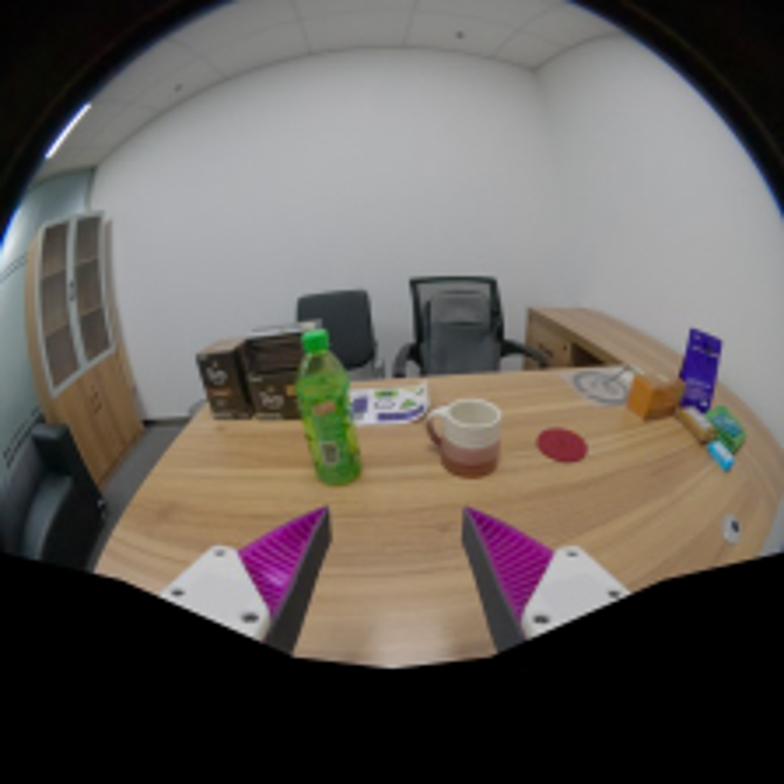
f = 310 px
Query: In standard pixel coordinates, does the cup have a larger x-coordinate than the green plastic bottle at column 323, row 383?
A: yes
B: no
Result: A
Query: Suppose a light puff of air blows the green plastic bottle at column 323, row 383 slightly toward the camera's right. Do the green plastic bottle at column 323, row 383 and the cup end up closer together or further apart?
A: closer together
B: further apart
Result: A
